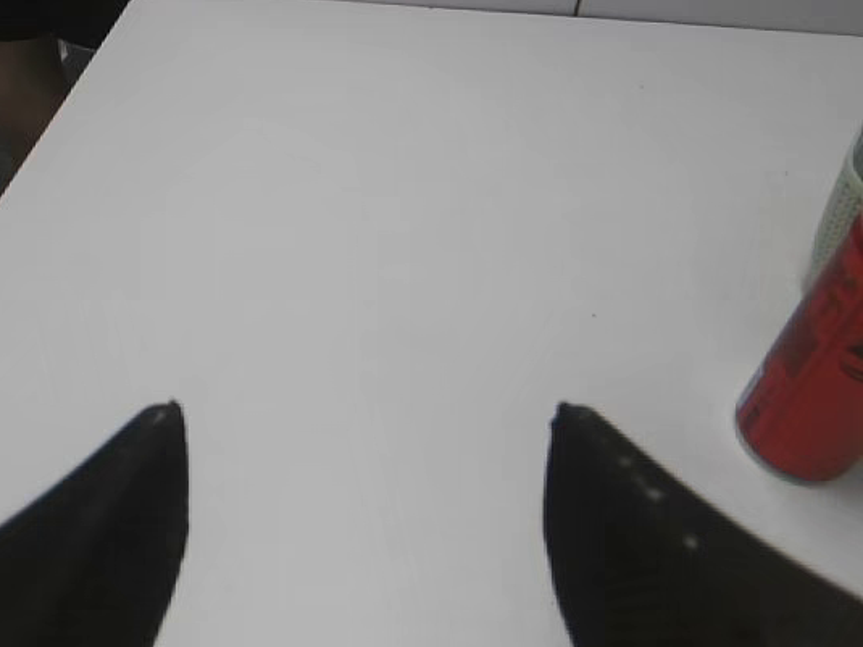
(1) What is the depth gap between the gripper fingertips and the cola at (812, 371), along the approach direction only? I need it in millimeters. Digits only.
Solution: 196
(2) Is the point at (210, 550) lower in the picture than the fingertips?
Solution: yes
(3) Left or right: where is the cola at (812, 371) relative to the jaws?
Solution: right
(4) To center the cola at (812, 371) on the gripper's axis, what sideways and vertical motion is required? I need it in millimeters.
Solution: 190 right, 92 down
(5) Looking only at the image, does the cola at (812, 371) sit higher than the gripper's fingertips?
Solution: yes
